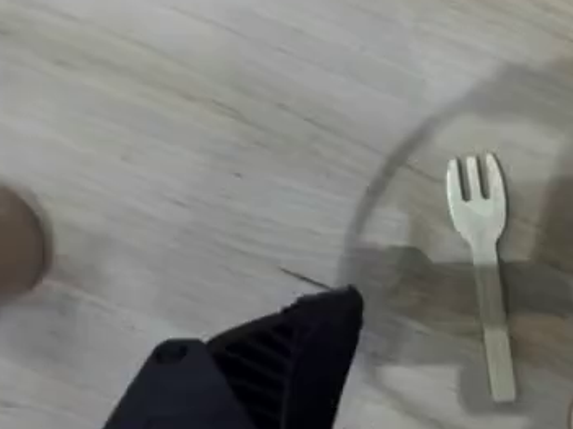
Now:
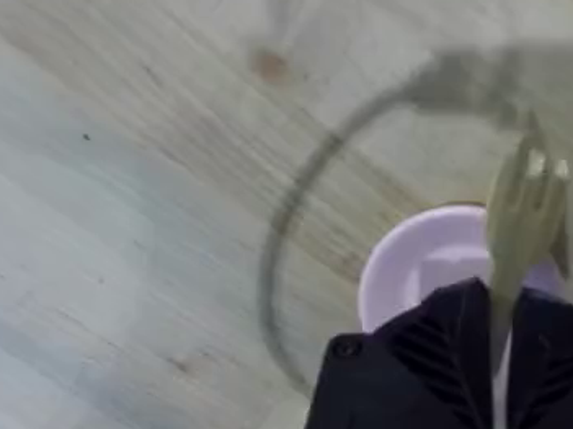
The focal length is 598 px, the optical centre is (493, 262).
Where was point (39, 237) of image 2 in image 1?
out of view
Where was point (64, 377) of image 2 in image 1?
out of view
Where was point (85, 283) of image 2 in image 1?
out of view
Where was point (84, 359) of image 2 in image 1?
out of view
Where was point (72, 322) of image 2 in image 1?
out of view
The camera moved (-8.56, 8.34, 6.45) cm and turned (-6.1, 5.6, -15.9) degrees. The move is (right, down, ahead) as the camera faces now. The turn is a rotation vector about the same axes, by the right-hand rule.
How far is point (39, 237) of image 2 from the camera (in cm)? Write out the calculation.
In image 1: out of view, so can't triangulate
Depth ≈ 23.5 cm
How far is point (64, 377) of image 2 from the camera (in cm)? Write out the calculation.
In image 1: out of view, so can't triangulate
Depth ≈ 25.1 cm
